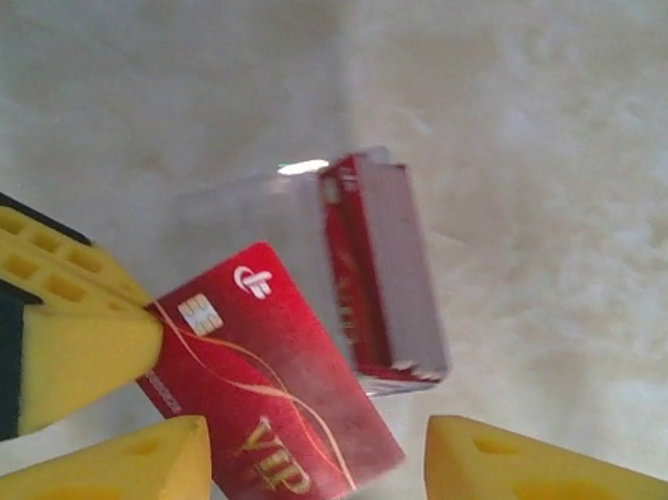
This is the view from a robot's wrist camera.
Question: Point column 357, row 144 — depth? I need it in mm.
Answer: approx. 317 mm

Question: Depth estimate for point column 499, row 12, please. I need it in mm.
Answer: approx. 318 mm

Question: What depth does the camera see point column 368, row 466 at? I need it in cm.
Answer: approx. 18.2 cm

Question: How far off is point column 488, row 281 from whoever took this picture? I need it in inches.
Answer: approx. 12.2 in

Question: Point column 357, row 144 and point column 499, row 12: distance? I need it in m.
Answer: approx. 0.106 m

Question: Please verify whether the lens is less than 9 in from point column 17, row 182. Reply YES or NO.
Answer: NO

